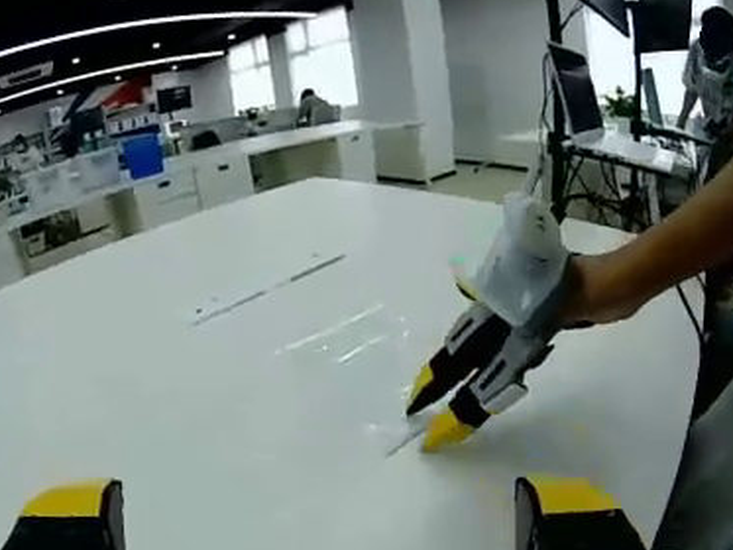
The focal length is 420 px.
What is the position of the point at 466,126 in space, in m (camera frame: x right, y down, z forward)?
(1.390, -1.998, 5.280)

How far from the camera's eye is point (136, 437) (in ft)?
1.103

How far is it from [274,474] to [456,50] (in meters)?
5.748

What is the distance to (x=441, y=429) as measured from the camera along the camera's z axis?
12.11 inches

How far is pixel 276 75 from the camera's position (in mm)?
6025

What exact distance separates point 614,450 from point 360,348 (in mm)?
295

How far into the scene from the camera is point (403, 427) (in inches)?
13.77

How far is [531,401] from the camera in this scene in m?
0.363

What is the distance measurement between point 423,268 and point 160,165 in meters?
2.229

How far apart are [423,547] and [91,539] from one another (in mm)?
239

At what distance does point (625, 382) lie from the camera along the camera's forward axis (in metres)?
0.366

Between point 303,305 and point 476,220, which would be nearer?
point 303,305

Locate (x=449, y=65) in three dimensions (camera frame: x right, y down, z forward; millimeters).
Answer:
(1184, -2830, 5078)

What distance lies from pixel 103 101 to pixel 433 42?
5251mm

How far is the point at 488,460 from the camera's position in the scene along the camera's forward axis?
30.5 cm

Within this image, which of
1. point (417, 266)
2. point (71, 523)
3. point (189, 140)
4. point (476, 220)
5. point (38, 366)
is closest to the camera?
point (71, 523)

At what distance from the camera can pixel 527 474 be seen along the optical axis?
0.937 feet

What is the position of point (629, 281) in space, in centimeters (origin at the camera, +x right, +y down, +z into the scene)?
(18.3, 0.3, 24.5)

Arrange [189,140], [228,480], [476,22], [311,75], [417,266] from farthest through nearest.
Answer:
[311,75] → [476,22] → [189,140] → [417,266] → [228,480]

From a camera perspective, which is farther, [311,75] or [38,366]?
[311,75]

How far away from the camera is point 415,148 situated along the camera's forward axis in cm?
451.4

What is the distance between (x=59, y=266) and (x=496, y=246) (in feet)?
3.395

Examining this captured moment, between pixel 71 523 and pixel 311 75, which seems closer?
pixel 71 523
